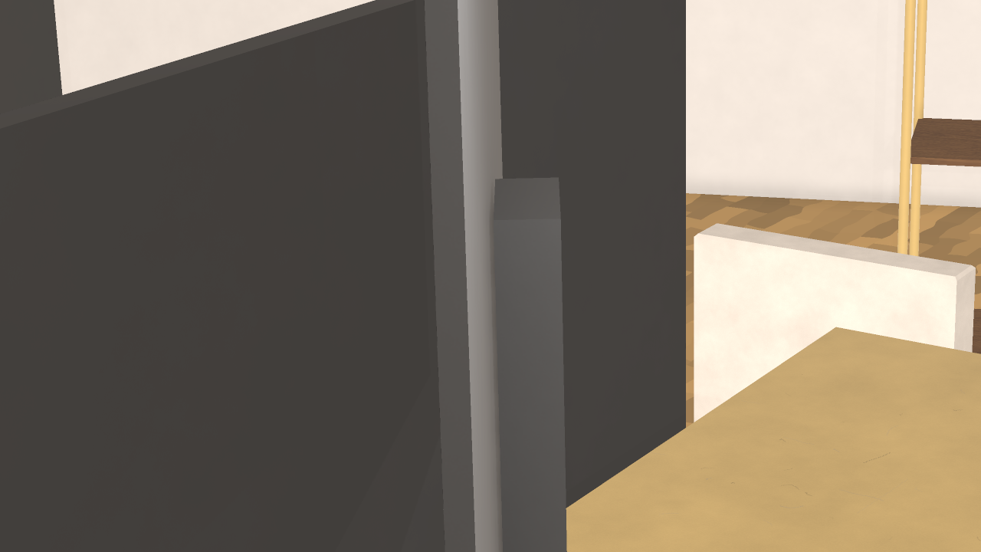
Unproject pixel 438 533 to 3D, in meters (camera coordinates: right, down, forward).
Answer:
(-0.032, 0.159, 1.380)

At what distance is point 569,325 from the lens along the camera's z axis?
1472mm

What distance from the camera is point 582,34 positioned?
142.7cm

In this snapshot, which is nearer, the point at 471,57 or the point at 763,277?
the point at 471,57

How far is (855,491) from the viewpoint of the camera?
1.266 m

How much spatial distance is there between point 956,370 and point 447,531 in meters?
0.908

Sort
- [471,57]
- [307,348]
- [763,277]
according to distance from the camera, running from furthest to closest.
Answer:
[763,277]
[307,348]
[471,57]

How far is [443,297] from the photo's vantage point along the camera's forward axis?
22.27 inches

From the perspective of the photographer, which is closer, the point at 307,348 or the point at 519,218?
the point at 519,218

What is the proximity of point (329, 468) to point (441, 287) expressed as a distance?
2.365 feet

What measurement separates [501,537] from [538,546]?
2.31 inches

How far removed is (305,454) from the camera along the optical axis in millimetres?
1253

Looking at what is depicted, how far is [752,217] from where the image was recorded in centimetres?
395.1

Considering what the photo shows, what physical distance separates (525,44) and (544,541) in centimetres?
55.9

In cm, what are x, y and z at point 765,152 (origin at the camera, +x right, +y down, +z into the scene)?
(49.6, -22.3, 403.9)

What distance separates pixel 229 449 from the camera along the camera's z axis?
1.196 m

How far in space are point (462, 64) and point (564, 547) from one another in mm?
345

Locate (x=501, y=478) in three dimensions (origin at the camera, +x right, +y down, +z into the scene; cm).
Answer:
(0.4, 7.8, 86.3)

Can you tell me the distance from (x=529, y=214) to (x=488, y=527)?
15.3 cm

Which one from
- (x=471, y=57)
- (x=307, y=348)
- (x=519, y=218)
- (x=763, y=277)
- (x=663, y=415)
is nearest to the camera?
(x=471, y=57)

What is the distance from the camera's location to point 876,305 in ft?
9.149

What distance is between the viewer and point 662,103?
1.528m
